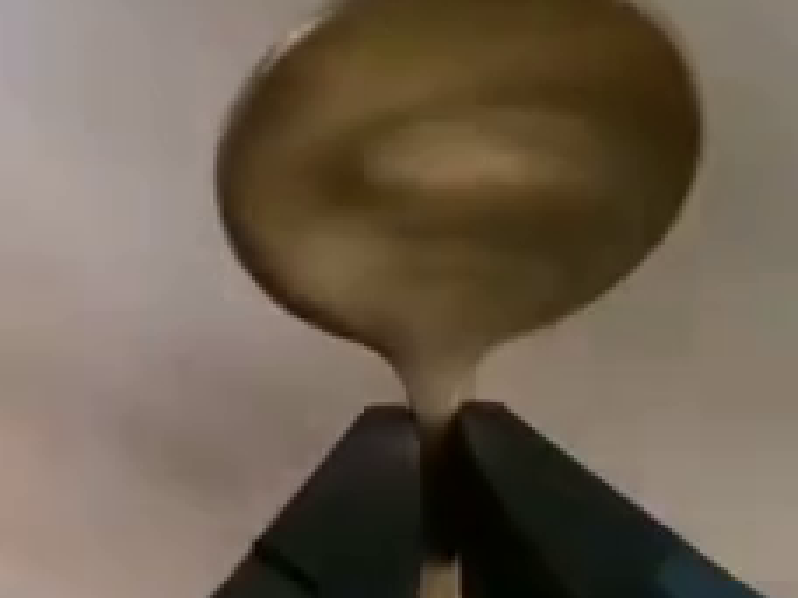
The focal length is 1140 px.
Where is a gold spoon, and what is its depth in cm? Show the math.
Pixel: (467, 124)
Edge pixels: (302, 28), (590, 298)
Apparent span = √((590 - 302)² + (298 - 28)²) = 395 px
Real span ≈ 3.5 cm
Distance from the camera = focal length × real span / apparent span = 1140 × 3.5 / 395 = 10.1 cm
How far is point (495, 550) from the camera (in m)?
0.08
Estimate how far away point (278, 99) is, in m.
0.10
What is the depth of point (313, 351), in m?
0.13
